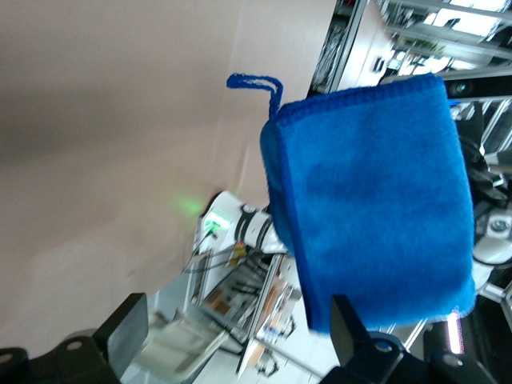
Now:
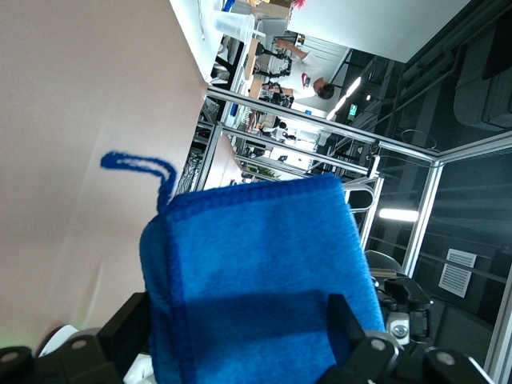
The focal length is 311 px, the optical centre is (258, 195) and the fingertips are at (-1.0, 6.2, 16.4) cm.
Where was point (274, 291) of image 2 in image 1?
[366, 182]
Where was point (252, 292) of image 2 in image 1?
[346, 182]
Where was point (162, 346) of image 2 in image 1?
[279, 214]
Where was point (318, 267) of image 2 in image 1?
[407, 163]
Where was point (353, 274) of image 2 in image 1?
[442, 169]
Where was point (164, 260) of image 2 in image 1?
[277, 155]
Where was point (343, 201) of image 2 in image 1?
[440, 101]
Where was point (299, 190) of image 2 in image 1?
[393, 94]
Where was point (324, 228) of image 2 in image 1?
[416, 128]
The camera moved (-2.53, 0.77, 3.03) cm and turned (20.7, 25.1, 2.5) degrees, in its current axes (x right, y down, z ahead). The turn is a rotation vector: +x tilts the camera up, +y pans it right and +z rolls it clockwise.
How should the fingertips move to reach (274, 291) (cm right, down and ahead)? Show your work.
In image 1: (366, 182)
Lens distortion: small
With the camera's turn undone = (366, 182) rotated by (-20.7, -25.1, -2.5) degrees = (228, 296)
Parallax in x = 228 - 274 = -46 px
Pixels from centre = 228 - 258 = -30 px
Depth = (focal length · move right - pixels from centre · move ahead) / parallax = (311 · (-2.53) - (-30) · 3.03) / (-46) = (-786.83 - (-90.9)) / (-46) = -695.93 / (-46) = 15.1 cm
Right of the camera = (x - centre x) · depth / focal length = (274 - 258) · 15.1 / 311 = 0.8 cm
Down from the camera = (y - centre y) · depth / focal length = (291 - 195) · 15.1 / 311 = 4.7 cm
From the fingertips = (right, down, depth) - fingertips = (0.8, 4.7, 15.1) - (-1.0, 6.2, 16.4) = (1.8, -1.5, -1.3) cm
Is that point where the fingertips would close? maybe
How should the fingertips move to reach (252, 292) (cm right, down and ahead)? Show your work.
In image 1: (346, 182)
Lens distortion: small
With the camera's turn undone = (346, 182) rotated by (-20.7, -25.1, -2.5) degrees = (208, 298)
Parallax in x = 208 - 252 = -44 px
Pixels from centre = 208 - 258 = -50 px
Depth = (focal length · move right - pixels from centre · move ahead) / parallax = (311 · (-2.53) - (-50) · 3.03) / (-44) = (-786.83 - (-151.5)) / (-44) = -635.33 / (-44) = 14.4 cm
Right of the camera = (x - centre x) · depth / focal length = (252 - 258) · 14.4 / 311 = -0.3 cm
Down from the camera = (y - centre y) · depth / focal length = (292 - 195) · 14.4 / 311 = 4.5 cm
From the fingertips = (right, down, depth) - fingertips = (-0.3, 4.5, 14.4) - (-1.0, 6.2, 16.4) = (0.7, -1.7, -2.0) cm
Is that point where the fingertips would close? no
